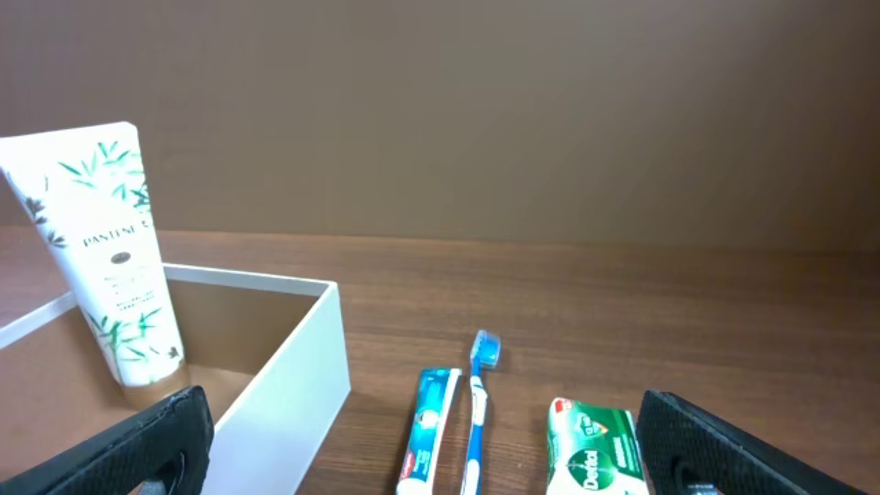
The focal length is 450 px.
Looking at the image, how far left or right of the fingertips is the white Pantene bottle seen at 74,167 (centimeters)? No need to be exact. left 23 cm
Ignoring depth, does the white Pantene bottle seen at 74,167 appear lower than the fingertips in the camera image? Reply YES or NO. NO
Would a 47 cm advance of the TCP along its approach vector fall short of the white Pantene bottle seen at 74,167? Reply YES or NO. NO
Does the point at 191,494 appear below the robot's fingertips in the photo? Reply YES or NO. YES
